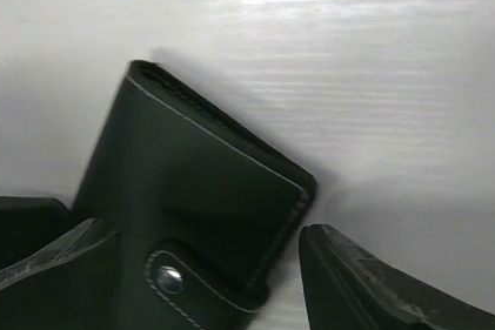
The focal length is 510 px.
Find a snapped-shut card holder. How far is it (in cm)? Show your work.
Position in the image: (191, 200)
Edge pixels: (85, 177), (262, 302)
Apparent span = sqrt((262 - 85)^2 + (302 - 177)^2) = 217 px
Real span ≈ 7.5 cm
Distance from the camera = focal length * real span / apparent span = 510 * 7.5 / 217 = 17.6 cm
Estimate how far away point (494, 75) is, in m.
0.132
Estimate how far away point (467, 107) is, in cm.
13.7
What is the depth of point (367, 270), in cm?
10.1
